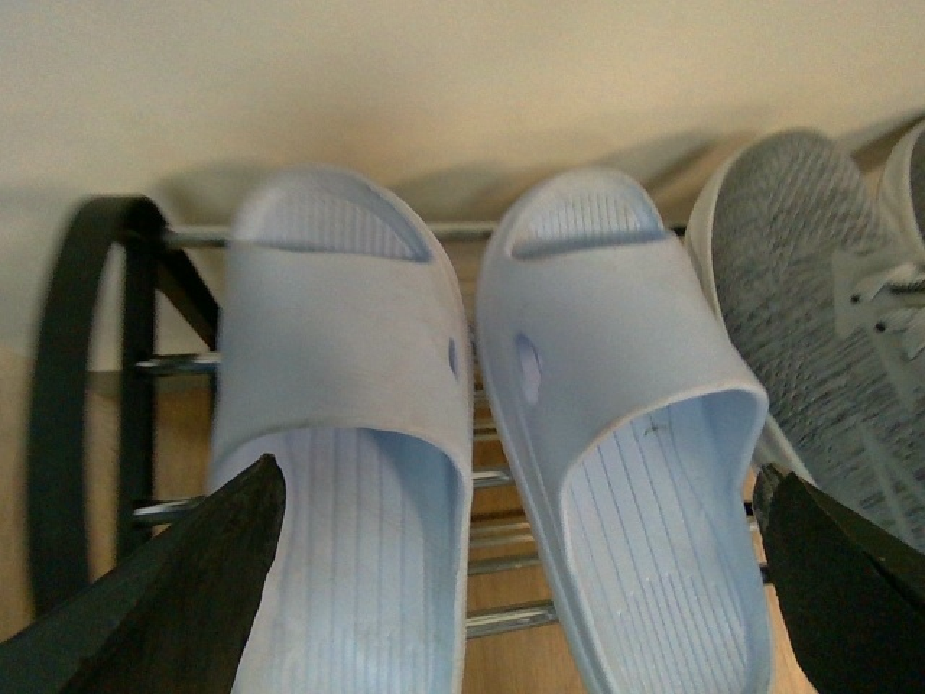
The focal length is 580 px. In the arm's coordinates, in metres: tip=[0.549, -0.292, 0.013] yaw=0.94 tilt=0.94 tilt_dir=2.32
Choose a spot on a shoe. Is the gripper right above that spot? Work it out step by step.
Shoe: at (824, 317)
Spot straight below the gripper: (389, 539)
Offset right in the picture ≈ 0.156 m
Offset up in the picture ≈ 0.084 m
Picture right, in the arm's axes = (cos(yaw), sin(yaw)) = (cos(0.94), sin(0.94)) = (0.590, 0.808)
Picture up, in the arm's axes = (-sin(yaw), cos(yaw)) = (-0.808, 0.590)
Move = offset right × picture right + offset up × picture up = 0.156 × (0.590, 0.808) + 0.084 × (-0.808, 0.590) = (0.024, 0.176) m
New position = tip + move = (0.549, -0.292) + (0.024, 0.176) = (0.573, -0.116) m
Distance to move = √(0.024² + 0.176²) = 0.178 m
Lined up (within 0.02 m)? 0.178 ≥ 0.02, so no
